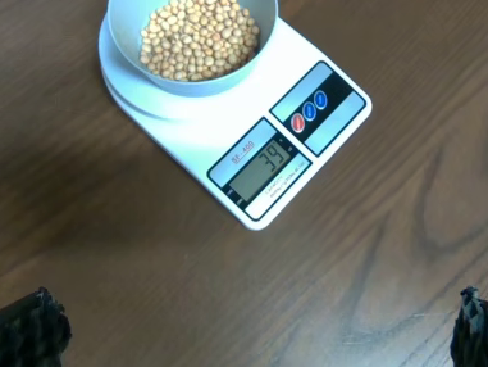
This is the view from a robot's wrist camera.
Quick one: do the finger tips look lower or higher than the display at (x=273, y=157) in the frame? lower
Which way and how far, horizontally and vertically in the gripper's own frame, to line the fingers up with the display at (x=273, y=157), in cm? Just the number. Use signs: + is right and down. [0.9, 6.3]
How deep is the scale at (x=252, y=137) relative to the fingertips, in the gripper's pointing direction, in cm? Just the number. 24.4
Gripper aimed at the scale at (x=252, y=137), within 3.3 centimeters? no
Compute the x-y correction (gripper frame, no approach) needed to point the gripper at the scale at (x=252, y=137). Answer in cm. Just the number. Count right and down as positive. [-0.8, 4.9]
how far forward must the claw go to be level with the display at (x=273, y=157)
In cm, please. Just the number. 23.6
